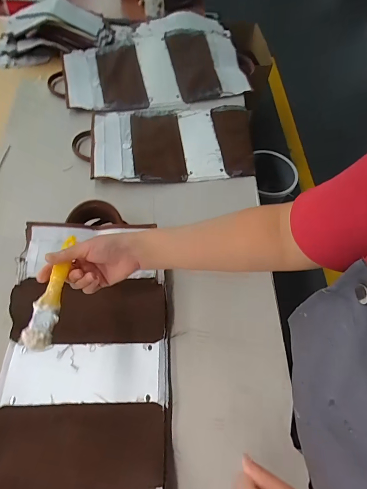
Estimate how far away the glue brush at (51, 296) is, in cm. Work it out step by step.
Edges: (69, 236), (33, 350)
Actual span parallel to the image plane ≈ 14.4 cm
Span in pixels = √((69 - 33)² + (350 - 236)²) = 120 px
Focal length ≈ 300 px
Distance = focal length × actual span / span in pixels = 300 × 14.4 / 120 = 36.0 cm
